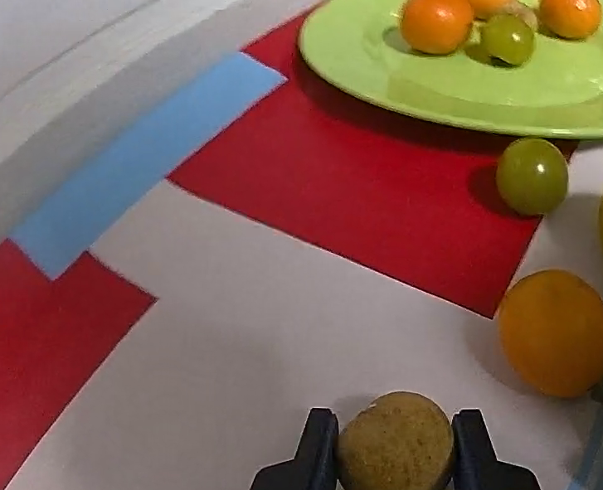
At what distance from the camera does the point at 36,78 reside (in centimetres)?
20.6

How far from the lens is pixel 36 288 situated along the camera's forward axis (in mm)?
185

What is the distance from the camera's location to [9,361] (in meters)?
0.17

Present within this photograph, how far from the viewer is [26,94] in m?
0.20

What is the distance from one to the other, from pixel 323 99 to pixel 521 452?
188mm

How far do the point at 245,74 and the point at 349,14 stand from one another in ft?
0.26

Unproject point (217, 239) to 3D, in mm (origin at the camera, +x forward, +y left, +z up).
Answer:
(193, 32, 2)

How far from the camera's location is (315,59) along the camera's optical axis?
0.798 feet

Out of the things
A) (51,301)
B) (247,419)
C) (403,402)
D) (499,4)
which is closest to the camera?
(403,402)

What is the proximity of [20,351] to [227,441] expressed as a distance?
0.09m

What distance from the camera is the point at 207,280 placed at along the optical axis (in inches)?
7.07

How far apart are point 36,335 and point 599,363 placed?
187 mm

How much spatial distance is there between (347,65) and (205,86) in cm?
7.5

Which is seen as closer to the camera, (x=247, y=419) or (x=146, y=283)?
(x=247, y=419)

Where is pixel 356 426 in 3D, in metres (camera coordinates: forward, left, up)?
(0.106, -0.011, -0.039)

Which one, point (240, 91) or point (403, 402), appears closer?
point (403, 402)

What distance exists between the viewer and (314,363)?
0.490ft

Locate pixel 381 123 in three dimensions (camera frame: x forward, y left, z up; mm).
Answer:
(229, -35, 56)

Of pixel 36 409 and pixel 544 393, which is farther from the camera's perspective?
pixel 36 409

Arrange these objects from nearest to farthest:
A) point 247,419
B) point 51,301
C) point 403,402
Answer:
point 403,402 < point 247,419 < point 51,301

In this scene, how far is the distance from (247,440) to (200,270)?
0.226ft

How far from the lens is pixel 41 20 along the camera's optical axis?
0.20 meters

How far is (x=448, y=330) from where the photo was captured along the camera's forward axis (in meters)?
0.15
